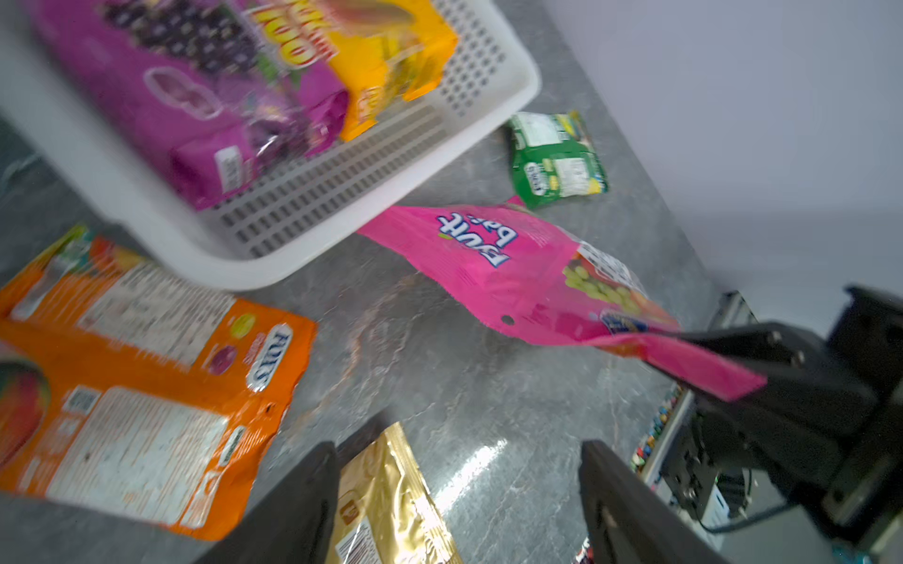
Question: Tell me which is closer to the gripper's fingertips, the green bag at pixel <556, 171> or the yellow-orange bag at pixel <152, 371>.
Answer: yellow-orange bag

Question: From the viewpoint of the camera, is the magenta bag at pixel <205, 98> to the right or left of the green bag at pixel <556, 171>?
Answer: left

Question: Going by the photo, to move the green bag at pixel <556, 171> to where the basket at pixel <240, 245> is, would you go right or left?
Answer: left

Question: As seen in the frame, should the magenta bag at pixel <205, 98> be carried up or down to reach the basket at pixel <240, 245>?
Answer: down

Question: Imagine the robot picked up the magenta bag at pixel <205, 98> and placed it at the green bag at pixel <556, 171>. Would it have moved the object closer to the camera or farther from the camera?
Answer: farther

Question: Suppose the basket at pixel <240, 245> doesn't move. Would the green bag at pixel <556, 171> have to travel farther from the camera or closer to the camera to reach it?
Answer: closer

